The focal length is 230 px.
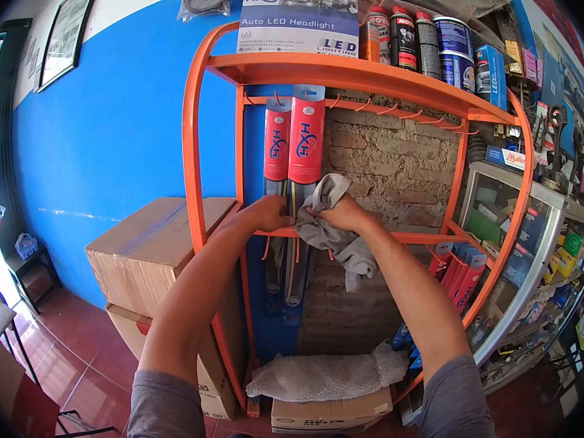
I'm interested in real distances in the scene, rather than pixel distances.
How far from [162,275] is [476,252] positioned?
27.96 inches

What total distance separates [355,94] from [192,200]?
507mm

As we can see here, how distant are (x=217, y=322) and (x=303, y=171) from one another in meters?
0.385

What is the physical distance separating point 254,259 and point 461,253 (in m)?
0.617

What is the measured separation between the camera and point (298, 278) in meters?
0.601

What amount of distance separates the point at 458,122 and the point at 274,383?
973mm

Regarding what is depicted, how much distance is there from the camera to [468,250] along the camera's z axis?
0.443m

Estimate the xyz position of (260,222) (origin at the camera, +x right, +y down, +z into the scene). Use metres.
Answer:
(-0.055, 0.006, 0.389)

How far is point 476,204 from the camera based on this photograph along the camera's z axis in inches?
22.08

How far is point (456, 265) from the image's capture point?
1.512 ft

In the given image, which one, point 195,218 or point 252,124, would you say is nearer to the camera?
point 195,218

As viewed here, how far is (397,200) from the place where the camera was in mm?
642

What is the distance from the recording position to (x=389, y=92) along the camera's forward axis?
47.8cm

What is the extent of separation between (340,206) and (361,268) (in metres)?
0.128

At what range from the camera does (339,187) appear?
43.3cm

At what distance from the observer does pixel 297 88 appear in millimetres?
394

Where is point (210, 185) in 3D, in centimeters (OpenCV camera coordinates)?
(-24.6, -10.1, 64.2)

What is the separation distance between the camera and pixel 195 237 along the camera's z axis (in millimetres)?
354

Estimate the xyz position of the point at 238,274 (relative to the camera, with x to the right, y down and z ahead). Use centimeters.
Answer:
(-18.7, 19.3, 75.7)

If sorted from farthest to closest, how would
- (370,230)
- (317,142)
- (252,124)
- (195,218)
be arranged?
(252,124) > (317,142) > (370,230) > (195,218)

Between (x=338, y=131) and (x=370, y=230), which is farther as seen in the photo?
(x=338, y=131)

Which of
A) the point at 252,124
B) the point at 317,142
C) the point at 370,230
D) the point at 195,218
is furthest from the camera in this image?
the point at 252,124
